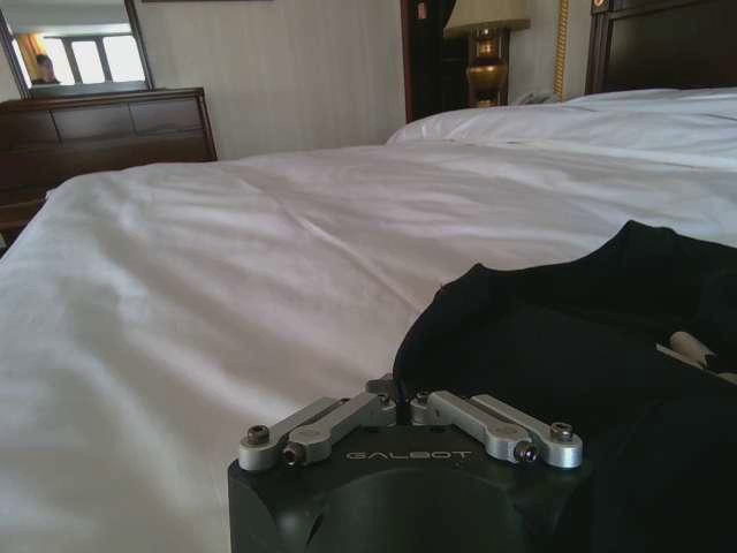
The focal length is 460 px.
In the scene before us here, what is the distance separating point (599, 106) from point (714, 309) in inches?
43.04

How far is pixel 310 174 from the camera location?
90.0cm

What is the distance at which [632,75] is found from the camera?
74.13 inches

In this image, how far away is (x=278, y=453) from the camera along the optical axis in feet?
0.419

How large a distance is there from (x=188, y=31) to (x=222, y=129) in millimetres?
605

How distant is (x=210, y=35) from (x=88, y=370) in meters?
3.182

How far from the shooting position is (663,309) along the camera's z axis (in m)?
0.291

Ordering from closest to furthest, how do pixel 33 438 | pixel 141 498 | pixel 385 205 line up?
1. pixel 141 498
2. pixel 33 438
3. pixel 385 205

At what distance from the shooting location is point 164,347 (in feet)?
1.008

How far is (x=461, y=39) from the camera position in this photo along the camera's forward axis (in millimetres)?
3359

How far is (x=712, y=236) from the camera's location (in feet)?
1.526

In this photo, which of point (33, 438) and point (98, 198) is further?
point (98, 198)

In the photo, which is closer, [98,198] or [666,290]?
[666,290]

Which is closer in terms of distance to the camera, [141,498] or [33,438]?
[141,498]

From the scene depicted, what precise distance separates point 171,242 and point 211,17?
9.559 ft

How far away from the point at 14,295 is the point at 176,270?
0.154 meters

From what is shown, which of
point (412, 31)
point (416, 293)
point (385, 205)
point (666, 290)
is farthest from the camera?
point (412, 31)

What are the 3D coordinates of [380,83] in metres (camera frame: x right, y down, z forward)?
(0.073, -1.529, 3.471)

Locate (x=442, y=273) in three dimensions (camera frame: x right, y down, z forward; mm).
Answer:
(60, -8, 383)

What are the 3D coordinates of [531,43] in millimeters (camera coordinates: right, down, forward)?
(831, -1242, 2334)

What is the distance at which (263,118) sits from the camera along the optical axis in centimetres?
317.2

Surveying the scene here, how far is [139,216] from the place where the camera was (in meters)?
0.714

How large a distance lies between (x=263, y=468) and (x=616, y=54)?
2330 mm
